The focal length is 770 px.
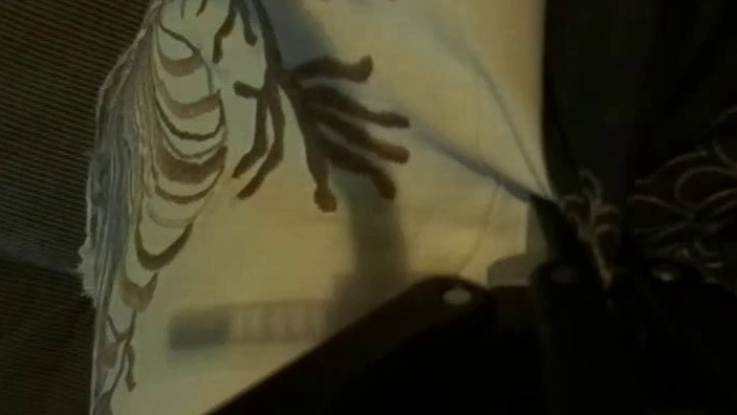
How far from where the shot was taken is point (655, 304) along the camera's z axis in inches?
4.62

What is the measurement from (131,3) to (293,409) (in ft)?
1.93

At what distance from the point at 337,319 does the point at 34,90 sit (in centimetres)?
56.5

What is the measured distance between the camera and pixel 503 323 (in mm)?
123

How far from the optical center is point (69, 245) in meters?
0.69

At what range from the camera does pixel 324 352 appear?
0.11m

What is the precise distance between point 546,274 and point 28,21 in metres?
0.61

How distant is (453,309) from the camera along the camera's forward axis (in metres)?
0.12

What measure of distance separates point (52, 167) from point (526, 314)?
24.22 inches

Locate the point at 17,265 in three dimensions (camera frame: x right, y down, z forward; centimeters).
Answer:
(-30.6, 5.0, 71.4)

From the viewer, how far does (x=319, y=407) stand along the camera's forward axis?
3.85 inches

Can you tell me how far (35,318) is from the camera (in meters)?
0.73

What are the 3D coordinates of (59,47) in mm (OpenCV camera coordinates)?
(-247, -129, 636)

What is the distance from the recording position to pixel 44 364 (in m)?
0.74

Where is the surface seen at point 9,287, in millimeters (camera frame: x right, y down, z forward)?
(-314, 69, 719)

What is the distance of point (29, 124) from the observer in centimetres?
65.5
